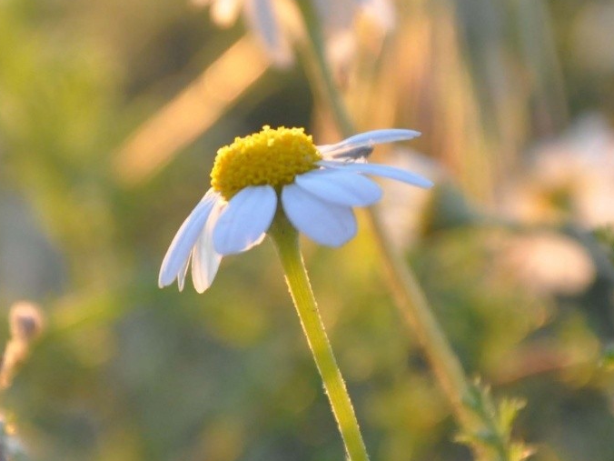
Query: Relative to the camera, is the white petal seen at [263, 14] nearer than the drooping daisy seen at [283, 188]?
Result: no
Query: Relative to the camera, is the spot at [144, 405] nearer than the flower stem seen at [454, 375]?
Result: no
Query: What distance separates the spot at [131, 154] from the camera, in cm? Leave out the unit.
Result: 24
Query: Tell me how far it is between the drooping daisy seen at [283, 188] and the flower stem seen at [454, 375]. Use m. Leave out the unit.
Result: 0.03
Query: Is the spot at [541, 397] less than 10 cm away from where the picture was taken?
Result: no
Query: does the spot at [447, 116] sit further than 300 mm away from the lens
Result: no
